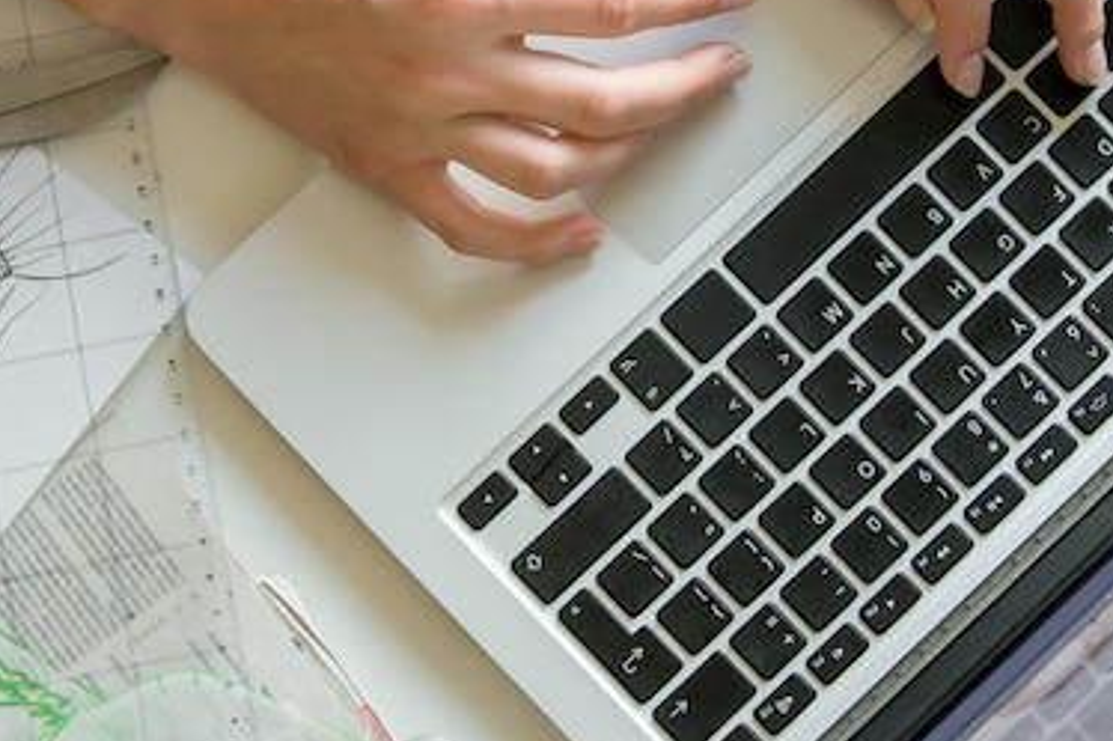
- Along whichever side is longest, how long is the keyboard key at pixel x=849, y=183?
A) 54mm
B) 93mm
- B) 93mm
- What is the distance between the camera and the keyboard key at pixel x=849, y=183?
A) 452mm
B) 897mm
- B) 897mm
